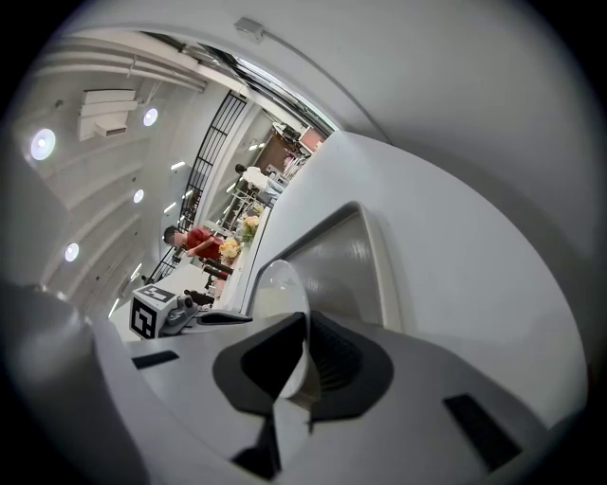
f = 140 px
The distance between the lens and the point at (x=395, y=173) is 0.176 m.
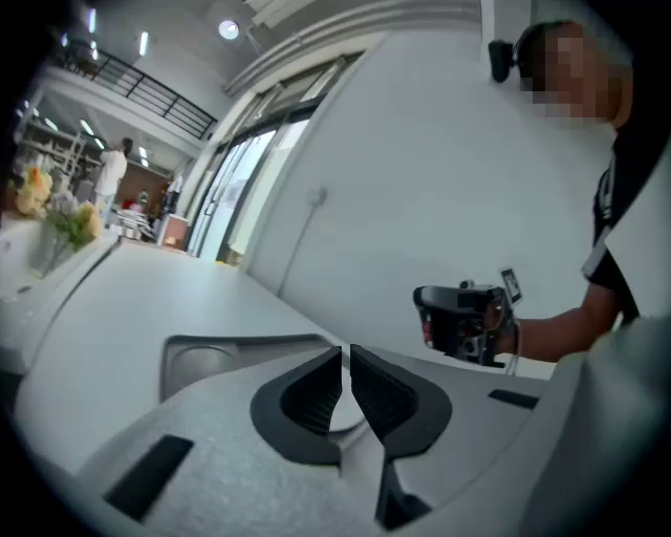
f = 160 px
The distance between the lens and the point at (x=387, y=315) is 0.520 m.
